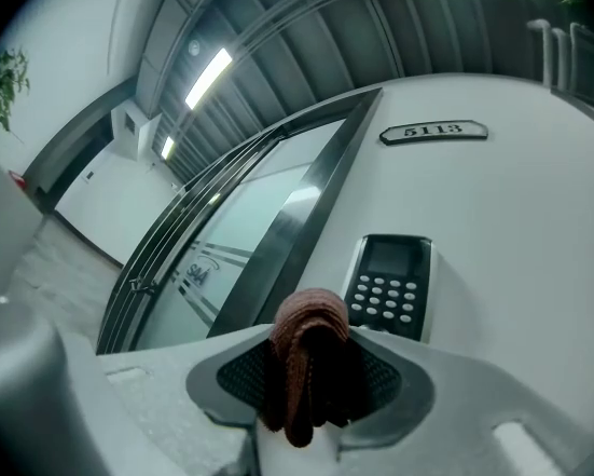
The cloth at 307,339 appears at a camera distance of 0.074 metres.
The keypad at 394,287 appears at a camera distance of 0.119 metres.
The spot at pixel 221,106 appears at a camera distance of 2.174 metres.
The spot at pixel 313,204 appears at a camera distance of 0.251 metres.
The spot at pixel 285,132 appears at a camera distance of 1.230 metres.
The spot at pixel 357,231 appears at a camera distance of 0.222 metres.
